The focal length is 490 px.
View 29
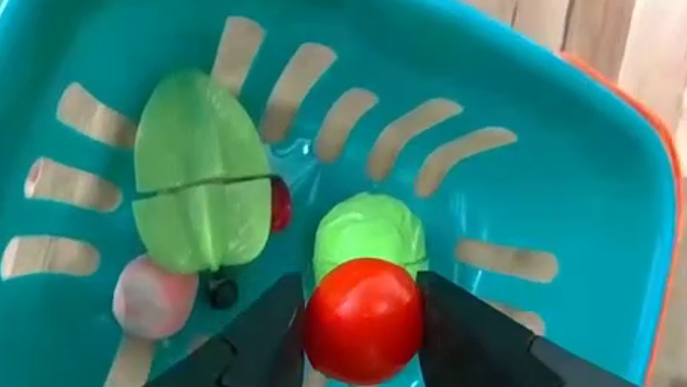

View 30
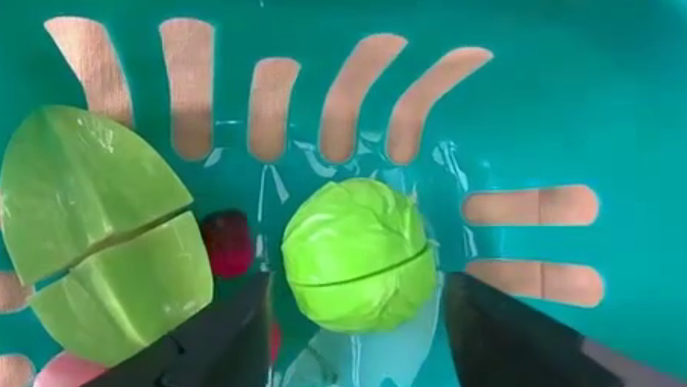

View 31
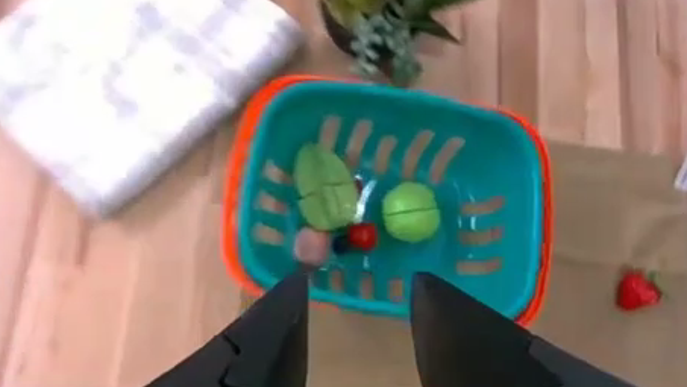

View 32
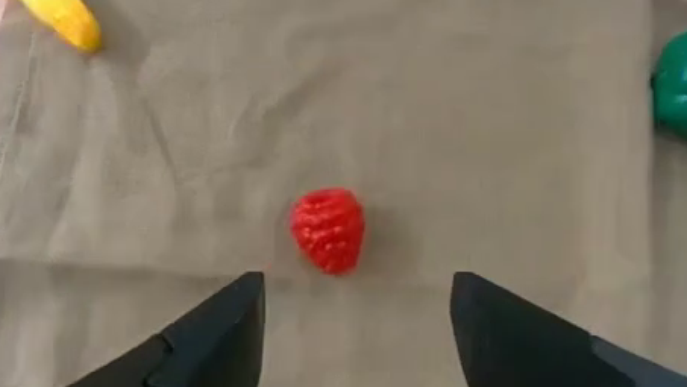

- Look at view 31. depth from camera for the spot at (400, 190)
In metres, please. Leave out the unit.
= 0.416
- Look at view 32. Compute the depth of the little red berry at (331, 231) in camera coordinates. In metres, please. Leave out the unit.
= 0.148
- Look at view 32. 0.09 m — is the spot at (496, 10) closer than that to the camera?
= no
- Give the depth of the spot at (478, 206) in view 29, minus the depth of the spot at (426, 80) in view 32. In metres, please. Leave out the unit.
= 0.061
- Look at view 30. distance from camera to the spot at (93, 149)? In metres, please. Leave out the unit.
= 0.135
